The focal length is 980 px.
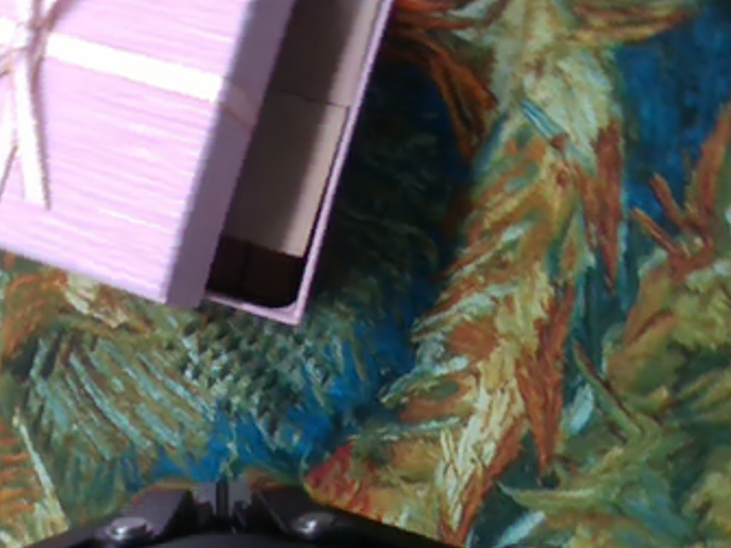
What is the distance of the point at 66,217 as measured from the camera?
33.1 cm

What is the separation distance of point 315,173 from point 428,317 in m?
0.10

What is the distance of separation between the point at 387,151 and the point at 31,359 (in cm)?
18.0

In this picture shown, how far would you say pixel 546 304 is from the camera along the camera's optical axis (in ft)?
1.43

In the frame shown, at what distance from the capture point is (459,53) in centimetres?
43.0

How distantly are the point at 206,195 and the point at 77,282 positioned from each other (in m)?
0.12

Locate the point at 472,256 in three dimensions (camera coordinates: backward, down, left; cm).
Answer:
(-43.3, -0.8, -4.5)

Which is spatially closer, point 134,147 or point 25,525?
point 134,147

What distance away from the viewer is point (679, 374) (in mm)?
442

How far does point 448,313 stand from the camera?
1.419ft

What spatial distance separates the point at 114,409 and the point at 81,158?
0.14 meters

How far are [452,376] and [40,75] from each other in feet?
0.70

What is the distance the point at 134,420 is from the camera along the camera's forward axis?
42.4cm

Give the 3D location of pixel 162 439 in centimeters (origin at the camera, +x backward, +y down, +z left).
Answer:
(-42.5, 7.2, 8.8)

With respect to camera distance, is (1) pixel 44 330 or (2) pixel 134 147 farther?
(1) pixel 44 330

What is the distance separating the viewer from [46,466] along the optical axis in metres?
0.42

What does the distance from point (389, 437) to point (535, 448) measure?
6.2 cm

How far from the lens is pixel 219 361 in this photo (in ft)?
1.40

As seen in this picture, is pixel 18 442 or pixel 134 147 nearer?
pixel 134 147

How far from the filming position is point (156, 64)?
1.066 ft

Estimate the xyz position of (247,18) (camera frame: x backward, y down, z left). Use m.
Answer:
(-0.322, -0.085, 0.039)
